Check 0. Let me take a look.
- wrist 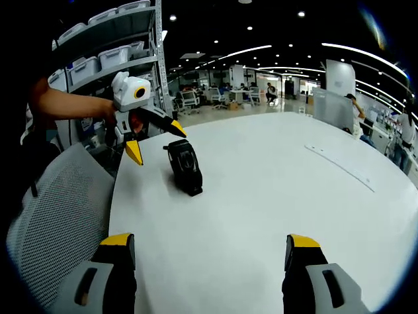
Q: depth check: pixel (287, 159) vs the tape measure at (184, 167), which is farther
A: Pixel (287, 159), it's more distant.
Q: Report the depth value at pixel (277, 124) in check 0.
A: It's roughly 595 millimeters from the lens.
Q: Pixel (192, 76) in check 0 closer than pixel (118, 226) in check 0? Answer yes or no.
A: No
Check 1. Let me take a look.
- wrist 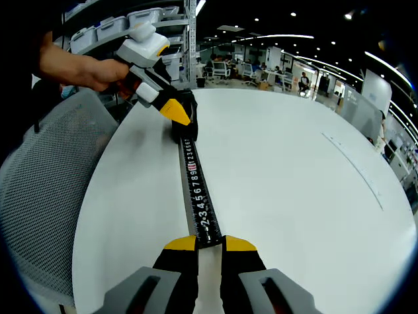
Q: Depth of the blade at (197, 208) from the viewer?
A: The depth is 130 millimeters.
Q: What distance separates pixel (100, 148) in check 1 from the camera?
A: It's about 263 millimeters away.
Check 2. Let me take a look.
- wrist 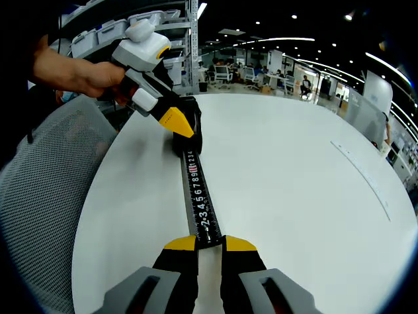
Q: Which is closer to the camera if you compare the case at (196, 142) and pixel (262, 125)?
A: That would be the case at (196, 142).
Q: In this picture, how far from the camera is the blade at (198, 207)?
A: Depth: 133 millimeters.
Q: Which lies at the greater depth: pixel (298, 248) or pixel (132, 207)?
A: Pixel (132, 207), by depth.
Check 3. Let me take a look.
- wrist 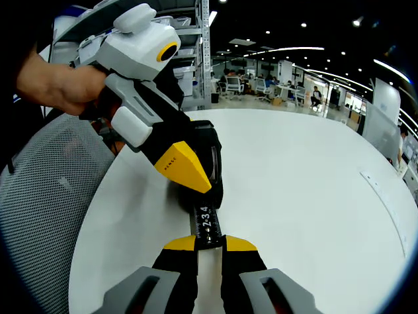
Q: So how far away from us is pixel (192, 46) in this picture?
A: Roughly 1176 millimeters from the viewpoint.
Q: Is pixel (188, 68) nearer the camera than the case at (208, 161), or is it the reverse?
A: The case at (208, 161) is closer.
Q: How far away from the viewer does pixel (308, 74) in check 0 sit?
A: Estimated at 4224 millimeters.
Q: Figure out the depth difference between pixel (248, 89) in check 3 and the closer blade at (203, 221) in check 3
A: Around 4568 millimeters, I think.
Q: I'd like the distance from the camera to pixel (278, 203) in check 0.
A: Roughly 209 millimeters.
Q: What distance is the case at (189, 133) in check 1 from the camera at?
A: Approximately 244 millimeters.
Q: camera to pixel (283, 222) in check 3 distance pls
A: That's 133 millimeters.
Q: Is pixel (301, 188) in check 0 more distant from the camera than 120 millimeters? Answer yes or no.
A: Yes
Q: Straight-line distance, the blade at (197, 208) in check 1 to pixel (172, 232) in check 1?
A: 39 millimeters or so.
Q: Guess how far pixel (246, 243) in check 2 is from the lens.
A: Its depth is about 85 millimeters.
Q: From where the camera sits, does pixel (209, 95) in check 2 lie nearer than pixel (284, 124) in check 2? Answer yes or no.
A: No
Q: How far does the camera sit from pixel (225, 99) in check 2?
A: The camera is 520 millimeters from pixel (225, 99) in check 2.
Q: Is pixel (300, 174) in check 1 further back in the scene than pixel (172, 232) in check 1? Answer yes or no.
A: Yes
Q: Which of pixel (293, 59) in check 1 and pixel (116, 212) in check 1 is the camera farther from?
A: That would be pixel (293, 59) in check 1.
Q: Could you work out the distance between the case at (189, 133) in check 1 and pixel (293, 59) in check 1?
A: Straight line: 6050 millimeters.
